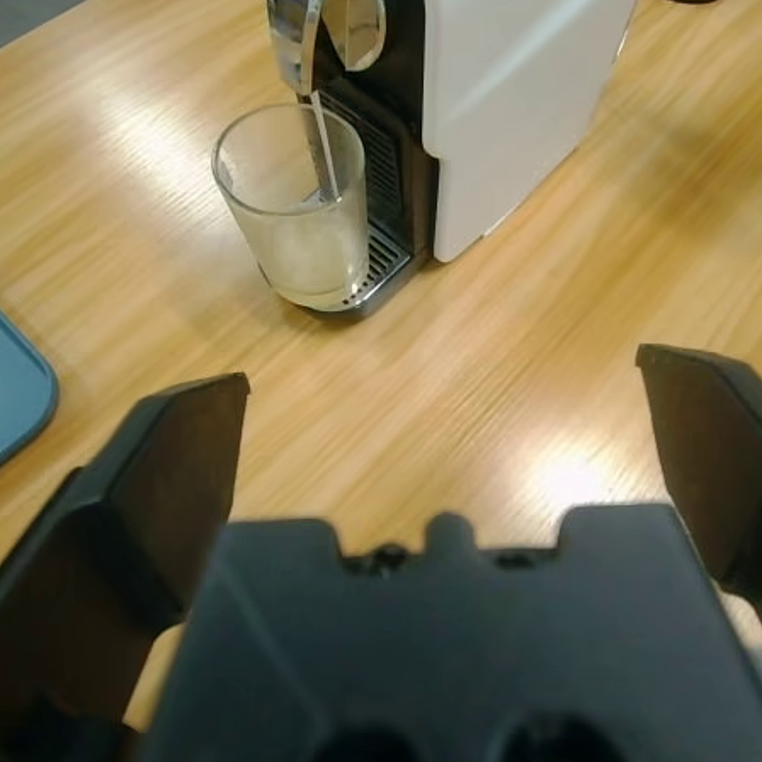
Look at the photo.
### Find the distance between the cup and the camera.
28.5 cm

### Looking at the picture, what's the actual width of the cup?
6.4 cm

